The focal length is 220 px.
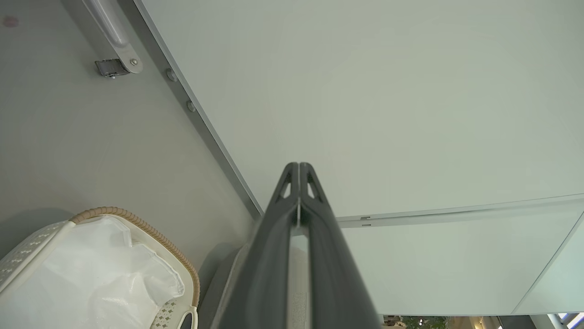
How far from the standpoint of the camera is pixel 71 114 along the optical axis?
40.7 centimetres

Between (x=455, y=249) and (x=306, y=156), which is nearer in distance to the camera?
(x=306, y=156)

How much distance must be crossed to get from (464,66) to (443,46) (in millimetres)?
71

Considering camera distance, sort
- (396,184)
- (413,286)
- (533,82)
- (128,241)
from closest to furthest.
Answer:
1. (128,241)
2. (533,82)
3. (396,184)
4. (413,286)

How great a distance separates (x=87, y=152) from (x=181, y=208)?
270mm

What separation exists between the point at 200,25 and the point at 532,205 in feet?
3.733

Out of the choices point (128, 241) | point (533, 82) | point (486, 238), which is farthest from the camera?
point (486, 238)

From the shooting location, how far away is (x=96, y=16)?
39.9cm

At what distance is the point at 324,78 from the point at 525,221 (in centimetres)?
87.7

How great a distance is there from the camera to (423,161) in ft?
2.164

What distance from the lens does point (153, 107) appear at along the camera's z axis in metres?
0.589

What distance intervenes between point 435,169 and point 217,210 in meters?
0.719

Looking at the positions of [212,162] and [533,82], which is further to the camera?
[212,162]

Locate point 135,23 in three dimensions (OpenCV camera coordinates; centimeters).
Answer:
(-41.5, -35.2, 56.4)

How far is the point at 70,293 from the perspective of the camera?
12.57 inches

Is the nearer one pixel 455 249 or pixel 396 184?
pixel 396 184

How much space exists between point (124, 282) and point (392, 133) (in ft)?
2.306

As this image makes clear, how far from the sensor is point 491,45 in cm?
44.4

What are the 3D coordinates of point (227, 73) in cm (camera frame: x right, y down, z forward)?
(-17.1, -21.9, 58.1)

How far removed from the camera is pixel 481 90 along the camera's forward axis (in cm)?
50.2

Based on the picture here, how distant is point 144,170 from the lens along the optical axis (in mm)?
537

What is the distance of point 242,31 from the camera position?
51.3 centimetres

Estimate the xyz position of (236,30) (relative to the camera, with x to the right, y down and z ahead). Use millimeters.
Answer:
(-130, -294, 512)
